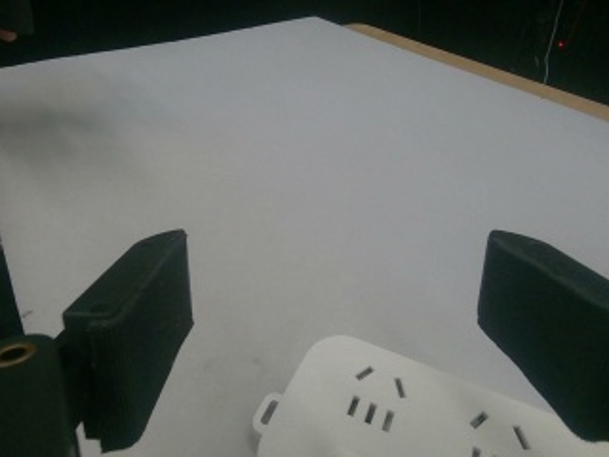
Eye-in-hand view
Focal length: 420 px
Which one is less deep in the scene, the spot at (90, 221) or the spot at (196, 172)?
the spot at (90, 221)
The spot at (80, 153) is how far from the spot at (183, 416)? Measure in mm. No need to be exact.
about 249 mm
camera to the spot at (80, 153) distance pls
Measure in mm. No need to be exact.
about 330 mm
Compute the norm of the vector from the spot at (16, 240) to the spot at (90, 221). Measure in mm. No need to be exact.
about 44 mm
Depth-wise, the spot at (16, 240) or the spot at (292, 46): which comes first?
the spot at (16, 240)
